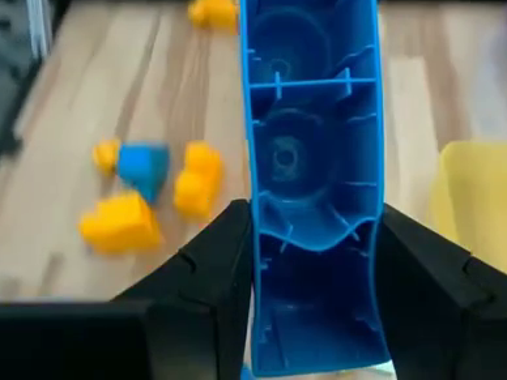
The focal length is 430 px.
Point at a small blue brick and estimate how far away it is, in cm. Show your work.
Location: (143, 158)
Edge pixels: (116, 168), (166, 176)
Size in the image = √((166 − 116)² + (176 − 168)²) = 51 px
Actual size ≈ 5.3 cm
Distance from the camera = focal length × actual size / size in the image = 430 × 5.3 / 51 = 44.7 cm
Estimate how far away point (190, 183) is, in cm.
40.2
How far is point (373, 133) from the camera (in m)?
0.101
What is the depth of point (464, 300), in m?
0.060
